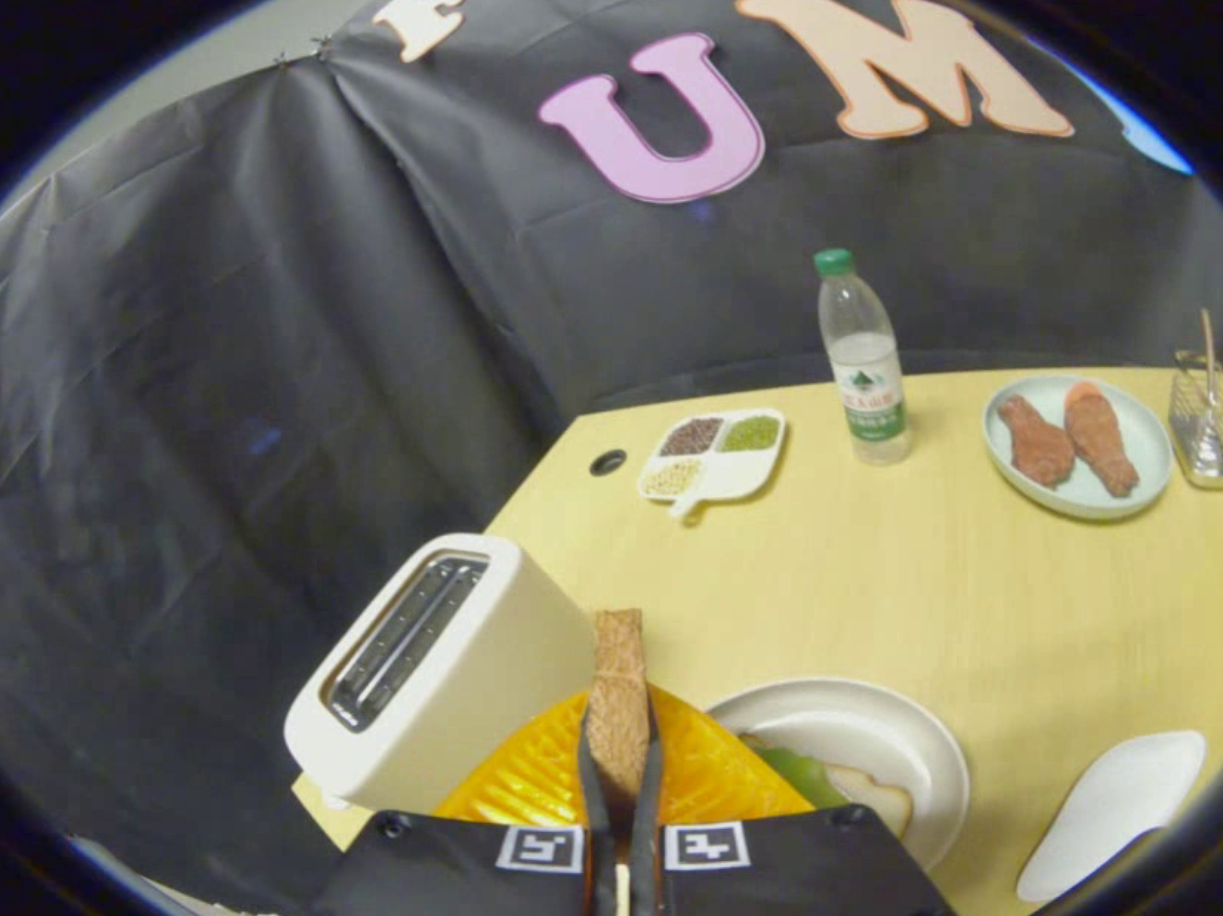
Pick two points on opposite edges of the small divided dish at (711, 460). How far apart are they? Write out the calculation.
Actual size ≈ 17.4 cm
Edge pixels: (638, 479), (785, 439)
Apparent size = sqrt((785 - 638)^2 + (479 - 439)^2) = 152 px
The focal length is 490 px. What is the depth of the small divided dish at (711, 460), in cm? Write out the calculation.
Depth = focal length * actual size / apparent size = 490 * 17.4 / 152 = 56.1 cm
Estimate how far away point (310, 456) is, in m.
0.648
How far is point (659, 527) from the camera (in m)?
0.502
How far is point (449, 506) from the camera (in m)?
0.829
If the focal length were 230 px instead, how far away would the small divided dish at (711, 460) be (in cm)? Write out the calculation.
Depth = focal length * actual size / apparent size = 230 * 17.4 / 152 = 26.3 cm
